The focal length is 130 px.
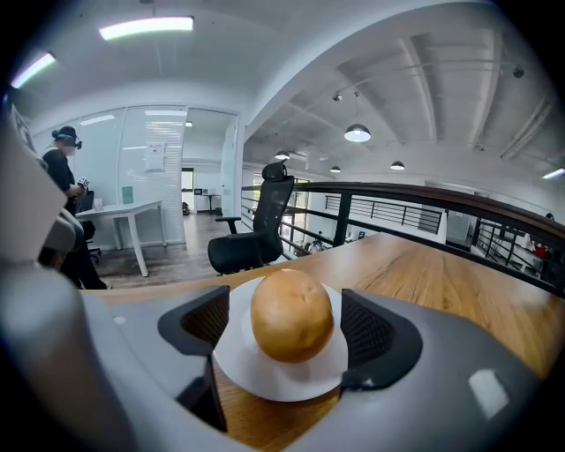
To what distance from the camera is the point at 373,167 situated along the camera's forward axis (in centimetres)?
452.9

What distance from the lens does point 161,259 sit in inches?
55.64

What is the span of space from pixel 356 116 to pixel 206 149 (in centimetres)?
459.3

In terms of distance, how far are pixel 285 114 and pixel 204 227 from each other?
3.881m

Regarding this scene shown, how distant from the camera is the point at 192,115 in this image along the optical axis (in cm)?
177.0

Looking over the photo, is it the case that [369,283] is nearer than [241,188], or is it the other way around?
[369,283]

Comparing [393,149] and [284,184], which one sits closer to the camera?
[284,184]

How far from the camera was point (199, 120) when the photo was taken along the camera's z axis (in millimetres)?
2061

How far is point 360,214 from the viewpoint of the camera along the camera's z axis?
17.621 feet

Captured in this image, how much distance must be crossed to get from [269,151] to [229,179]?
3.341 meters

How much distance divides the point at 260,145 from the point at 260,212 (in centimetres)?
477.5

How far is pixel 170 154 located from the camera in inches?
62.27

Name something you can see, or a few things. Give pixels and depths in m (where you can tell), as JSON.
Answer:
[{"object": "white plate", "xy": [264, 377]}, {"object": "potato", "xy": [293, 314], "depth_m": 0.072}]

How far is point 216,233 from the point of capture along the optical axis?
8.792ft

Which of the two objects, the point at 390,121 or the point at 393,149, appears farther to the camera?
the point at 393,149

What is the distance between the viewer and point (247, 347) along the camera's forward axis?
0.302 feet

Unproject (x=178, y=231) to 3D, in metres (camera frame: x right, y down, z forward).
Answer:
(-1.780, 0.110, 1.921)

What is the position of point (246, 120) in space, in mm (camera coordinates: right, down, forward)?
(-683, -1916, 2034)
